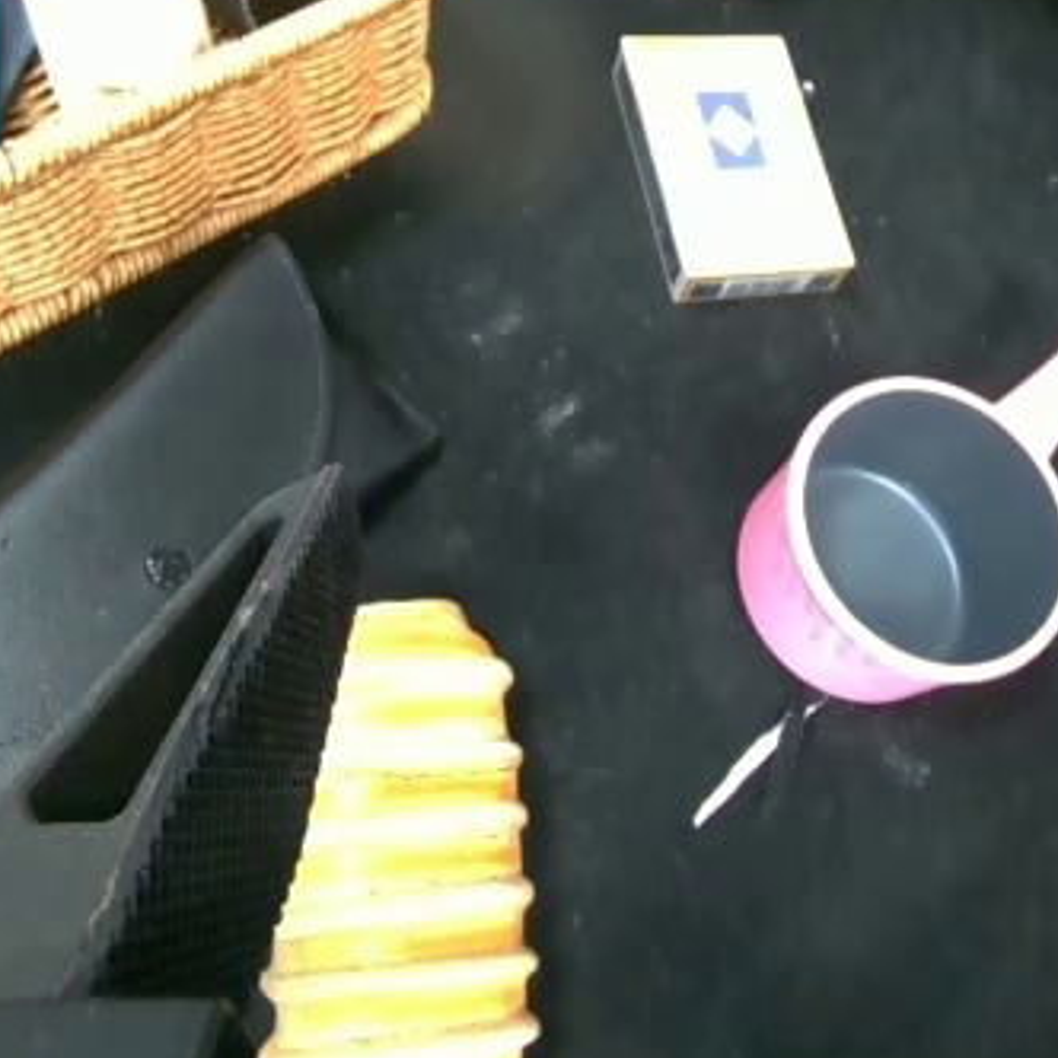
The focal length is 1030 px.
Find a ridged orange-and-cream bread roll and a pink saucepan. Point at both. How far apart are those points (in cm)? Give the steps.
Ridged orange-and-cream bread roll: pixel (403, 960), depth ~ 22.6 cm
Pink saucepan: pixel (906, 536), depth ~ 33.3 cm
Gap across the image ~ 16.5 cm
Depth gap = 33.3 - 22.6 = 10.7 cm
Straight-line distance = sqrt(gap across the image**2 + depth gap**2) = sqrt(16.5**2 + 10.7**2) = 19.7 cm
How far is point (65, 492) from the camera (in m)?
0.236
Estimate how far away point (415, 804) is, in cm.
23.8
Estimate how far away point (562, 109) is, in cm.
35.6
